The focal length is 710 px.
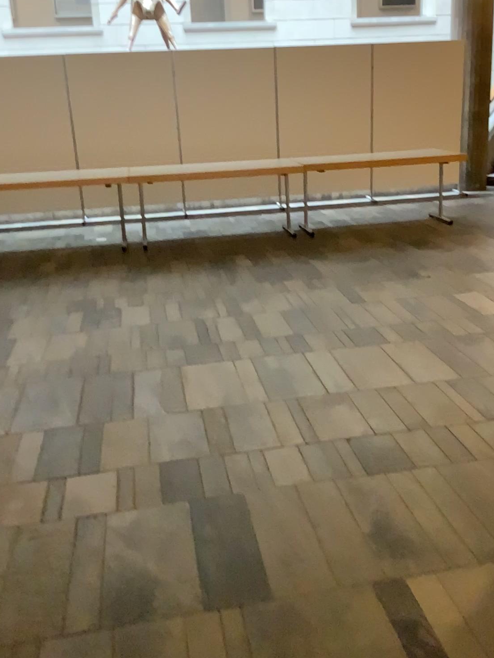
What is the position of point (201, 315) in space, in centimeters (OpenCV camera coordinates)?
(-31, -9, 486)

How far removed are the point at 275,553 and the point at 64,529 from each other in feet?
2.53

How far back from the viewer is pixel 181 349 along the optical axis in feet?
14.0

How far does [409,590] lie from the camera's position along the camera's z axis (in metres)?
2.17

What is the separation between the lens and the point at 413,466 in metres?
2.84

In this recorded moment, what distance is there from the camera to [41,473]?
117 inches

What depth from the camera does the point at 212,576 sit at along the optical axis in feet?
7.54

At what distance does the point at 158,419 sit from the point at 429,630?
1.71m

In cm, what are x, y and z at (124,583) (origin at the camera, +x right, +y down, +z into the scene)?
(-38, 80, 229)

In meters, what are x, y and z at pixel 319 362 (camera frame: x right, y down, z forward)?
(0.40, 0.19, 3.96)

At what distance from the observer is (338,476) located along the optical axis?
281 cm

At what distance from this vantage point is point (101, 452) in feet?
10.2

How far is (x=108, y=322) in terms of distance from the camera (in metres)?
4.80

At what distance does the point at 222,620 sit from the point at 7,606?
0.66 meters

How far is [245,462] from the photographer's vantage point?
116 inches
